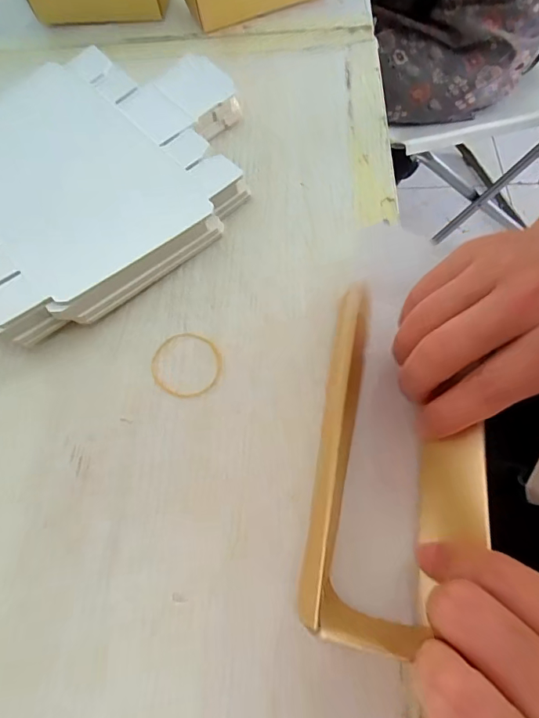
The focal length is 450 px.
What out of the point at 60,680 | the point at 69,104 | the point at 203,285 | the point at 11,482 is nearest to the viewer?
the point at 60,680

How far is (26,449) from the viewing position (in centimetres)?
22.4

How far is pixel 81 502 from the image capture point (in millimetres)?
212

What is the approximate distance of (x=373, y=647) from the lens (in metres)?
0.146

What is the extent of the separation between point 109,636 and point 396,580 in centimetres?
11.8

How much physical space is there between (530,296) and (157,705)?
0.671 ft

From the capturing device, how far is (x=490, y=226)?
112.6cm

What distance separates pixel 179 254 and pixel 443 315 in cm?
14.9

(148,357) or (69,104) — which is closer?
(148,357)

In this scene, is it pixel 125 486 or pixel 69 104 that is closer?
pixel 125 486

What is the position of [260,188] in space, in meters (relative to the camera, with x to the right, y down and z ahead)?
(-0.006, -0.110, 0.281)

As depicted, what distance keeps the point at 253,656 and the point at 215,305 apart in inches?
6.32

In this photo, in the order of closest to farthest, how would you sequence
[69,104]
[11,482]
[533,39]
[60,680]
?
1. [60,680]
2. [11,482]
3. [69,104]
4. [533,39]

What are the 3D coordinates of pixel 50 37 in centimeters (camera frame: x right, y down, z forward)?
(-19.3, -28.4, 37.8)

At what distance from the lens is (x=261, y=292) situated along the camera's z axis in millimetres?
254

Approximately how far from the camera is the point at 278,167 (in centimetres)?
29.1

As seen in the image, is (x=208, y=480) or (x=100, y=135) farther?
(x=100, y=135)

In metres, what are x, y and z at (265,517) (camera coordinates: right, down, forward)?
(-0.002, 0.068, 0.204)

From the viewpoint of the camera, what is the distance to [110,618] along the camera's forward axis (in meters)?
0.193

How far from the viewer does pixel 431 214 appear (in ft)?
3.814

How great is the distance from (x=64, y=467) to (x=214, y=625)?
0.322 ft

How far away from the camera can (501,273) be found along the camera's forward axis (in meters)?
0.170

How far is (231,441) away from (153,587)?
0.067 m
